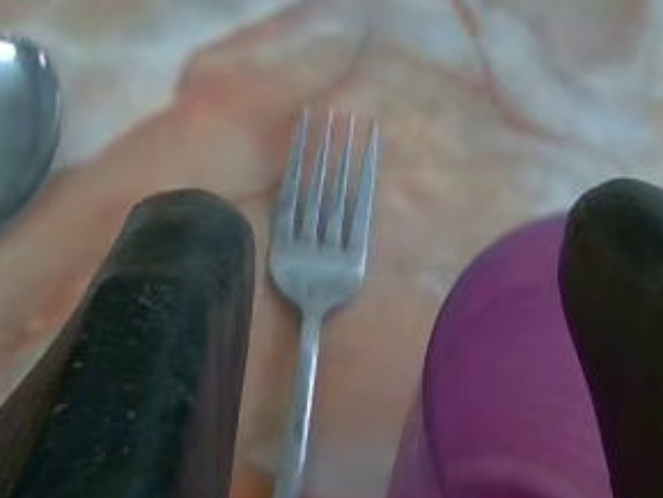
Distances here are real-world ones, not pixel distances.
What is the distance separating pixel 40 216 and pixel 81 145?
2.5 cm

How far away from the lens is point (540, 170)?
26.4 cm

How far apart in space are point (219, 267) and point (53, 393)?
0.073 ft

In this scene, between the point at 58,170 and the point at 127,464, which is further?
the point at 58,170

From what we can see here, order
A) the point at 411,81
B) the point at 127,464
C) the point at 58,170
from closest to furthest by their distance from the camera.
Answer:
the point at 127,464 → the point at 58,170 → the point at 411,81

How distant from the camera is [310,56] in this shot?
276mm

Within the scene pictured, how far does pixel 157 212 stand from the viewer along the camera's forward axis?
0.095 metres

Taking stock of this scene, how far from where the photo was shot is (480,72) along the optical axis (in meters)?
0.284

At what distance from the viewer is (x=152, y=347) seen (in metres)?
0.069

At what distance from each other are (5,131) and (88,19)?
0.201 feet

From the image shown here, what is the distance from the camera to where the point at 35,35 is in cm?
26.2

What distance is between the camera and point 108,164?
9.43 inches

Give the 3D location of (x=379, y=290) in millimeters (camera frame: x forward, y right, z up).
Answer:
(231, 12, -10)

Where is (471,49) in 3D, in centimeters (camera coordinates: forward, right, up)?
(29.0, 4.4, 6.3)

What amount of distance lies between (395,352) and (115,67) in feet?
0.374

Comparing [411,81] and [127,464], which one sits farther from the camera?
[411,81]

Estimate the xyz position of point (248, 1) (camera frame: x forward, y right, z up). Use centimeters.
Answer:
(28.6, -2.6, 7.7)

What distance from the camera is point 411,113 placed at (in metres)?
0.268

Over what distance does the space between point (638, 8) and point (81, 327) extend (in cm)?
29.2

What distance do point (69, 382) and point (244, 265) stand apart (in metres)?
0.030

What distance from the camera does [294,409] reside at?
0.207 meters

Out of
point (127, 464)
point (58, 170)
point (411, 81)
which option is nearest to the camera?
point (127, 464)
